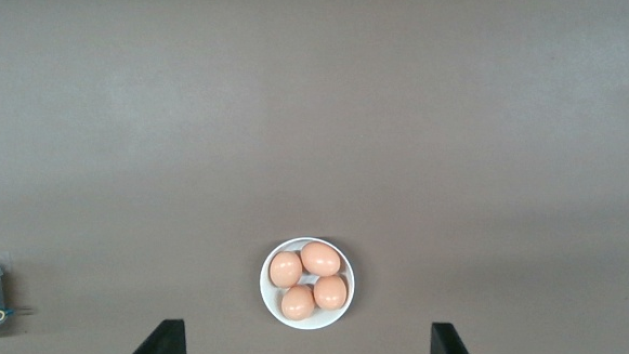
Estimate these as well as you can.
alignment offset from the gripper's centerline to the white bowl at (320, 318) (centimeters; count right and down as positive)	-0.9, 16.0
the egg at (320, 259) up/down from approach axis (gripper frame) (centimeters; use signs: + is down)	8.1
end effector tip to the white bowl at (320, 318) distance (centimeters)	38.9
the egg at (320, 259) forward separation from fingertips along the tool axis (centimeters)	35.3
